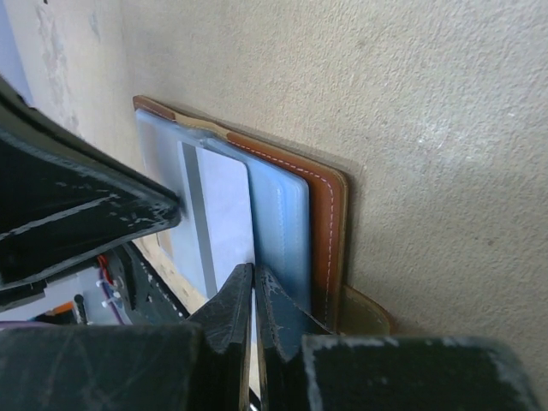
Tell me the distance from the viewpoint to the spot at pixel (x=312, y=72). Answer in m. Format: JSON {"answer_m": 0.109}
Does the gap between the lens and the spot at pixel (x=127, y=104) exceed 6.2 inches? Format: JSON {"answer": true}
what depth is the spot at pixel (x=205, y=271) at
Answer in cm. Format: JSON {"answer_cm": 19.1}
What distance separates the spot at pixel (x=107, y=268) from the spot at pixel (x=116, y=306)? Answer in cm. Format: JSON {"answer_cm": 8.9}
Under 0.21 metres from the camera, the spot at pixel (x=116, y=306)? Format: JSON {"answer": false}
